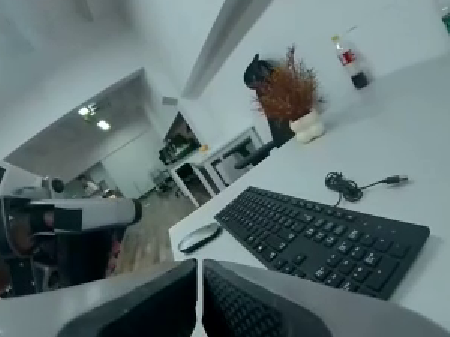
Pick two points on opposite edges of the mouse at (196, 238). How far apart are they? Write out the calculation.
True span ≈ 11.4 cm
Opposite edges: (178, 250), (219, 225)
Span in pixels = √((219 − 178)² + (250 − 225)²) = 48 px
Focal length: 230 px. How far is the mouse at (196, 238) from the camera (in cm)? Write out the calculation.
Depth = focal length × true span / span in pixels = 230 × 11.4 / 48 = 54.6 cm
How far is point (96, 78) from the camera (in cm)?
279.0
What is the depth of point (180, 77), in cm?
252.9
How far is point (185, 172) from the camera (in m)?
4.174
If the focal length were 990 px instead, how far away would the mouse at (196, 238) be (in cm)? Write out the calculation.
Depth = focal length × true span / span in pixels = 990 × 11.4 / 48 = 235.1 cm
